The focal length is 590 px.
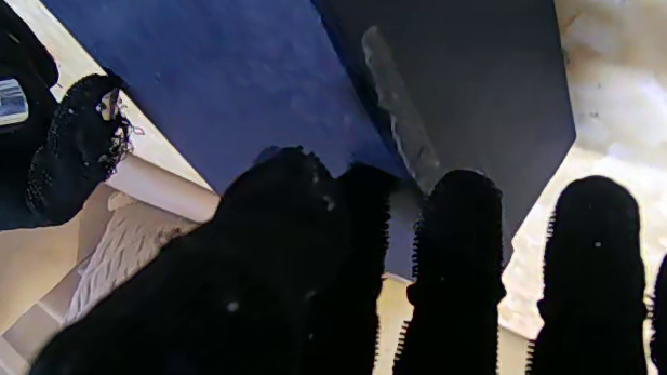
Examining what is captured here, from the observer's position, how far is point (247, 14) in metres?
0.13

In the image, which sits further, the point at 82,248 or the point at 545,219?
the point at 82,248

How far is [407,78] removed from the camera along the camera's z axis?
131 mm

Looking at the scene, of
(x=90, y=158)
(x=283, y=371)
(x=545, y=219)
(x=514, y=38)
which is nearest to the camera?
(x=283, y=371)

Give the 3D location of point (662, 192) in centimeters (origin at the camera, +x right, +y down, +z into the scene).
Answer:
(12.0, 0.2, 20.3)

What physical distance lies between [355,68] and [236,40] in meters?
0.03

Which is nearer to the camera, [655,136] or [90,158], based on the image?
[655,136]

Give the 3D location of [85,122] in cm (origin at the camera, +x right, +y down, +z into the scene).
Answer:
(-8.2, -2.1, 21.1)

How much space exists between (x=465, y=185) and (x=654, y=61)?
8.0 centimetres

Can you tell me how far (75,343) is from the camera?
6.5 cm

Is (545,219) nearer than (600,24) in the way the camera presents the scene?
No

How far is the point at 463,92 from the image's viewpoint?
0.485ft

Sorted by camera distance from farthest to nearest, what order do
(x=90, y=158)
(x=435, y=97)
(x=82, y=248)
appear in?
(x=82, y=248) → (x=90, y=158) → (x=435, y=97)

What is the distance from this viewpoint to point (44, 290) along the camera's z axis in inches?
25.55

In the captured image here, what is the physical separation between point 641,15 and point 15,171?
0.21 m

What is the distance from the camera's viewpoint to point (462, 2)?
0.458 feet

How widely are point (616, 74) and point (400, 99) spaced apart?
89 millimetres

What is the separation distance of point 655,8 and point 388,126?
0.277 ft

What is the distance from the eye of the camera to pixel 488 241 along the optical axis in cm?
12.8

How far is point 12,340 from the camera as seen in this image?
0.61 m

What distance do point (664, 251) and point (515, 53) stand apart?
0.413 ft

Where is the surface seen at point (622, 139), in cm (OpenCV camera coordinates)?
(10.0, -1.7, 19.7)

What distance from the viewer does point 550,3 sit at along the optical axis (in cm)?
17.0
